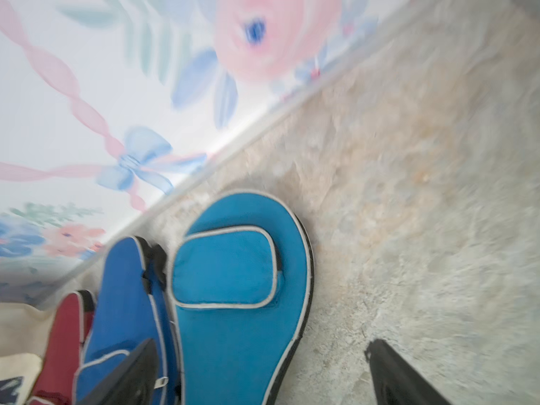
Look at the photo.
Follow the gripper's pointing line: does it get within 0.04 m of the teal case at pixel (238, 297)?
no
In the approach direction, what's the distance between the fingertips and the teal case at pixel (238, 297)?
~114 mm
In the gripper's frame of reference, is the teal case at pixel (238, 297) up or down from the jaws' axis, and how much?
84 mm down
